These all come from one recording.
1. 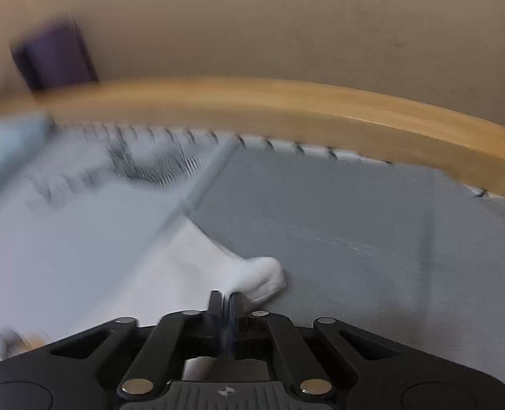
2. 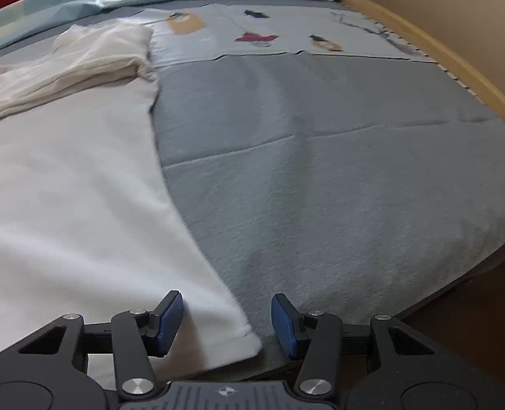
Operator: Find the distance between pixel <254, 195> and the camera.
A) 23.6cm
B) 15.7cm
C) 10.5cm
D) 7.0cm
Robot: A)
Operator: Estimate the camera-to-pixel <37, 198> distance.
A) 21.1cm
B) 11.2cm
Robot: A)
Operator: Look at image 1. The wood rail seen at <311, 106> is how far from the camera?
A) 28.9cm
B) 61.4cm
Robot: A)
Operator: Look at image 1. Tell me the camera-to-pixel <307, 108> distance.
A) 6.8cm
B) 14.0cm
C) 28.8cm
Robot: C)
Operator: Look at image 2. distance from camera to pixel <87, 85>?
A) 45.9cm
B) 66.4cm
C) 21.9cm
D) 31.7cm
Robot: D)
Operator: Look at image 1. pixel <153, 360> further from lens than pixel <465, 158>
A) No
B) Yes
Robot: A)
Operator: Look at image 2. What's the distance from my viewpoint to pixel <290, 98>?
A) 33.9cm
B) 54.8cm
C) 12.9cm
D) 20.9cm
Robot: A)
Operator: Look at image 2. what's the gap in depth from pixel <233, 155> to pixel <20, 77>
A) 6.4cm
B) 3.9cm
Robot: A)
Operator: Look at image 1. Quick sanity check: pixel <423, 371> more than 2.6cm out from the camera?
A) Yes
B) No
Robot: A)
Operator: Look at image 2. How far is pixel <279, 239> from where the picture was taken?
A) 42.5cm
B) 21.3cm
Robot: B)
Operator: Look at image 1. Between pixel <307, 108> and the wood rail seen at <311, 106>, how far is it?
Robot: 0.5cm.
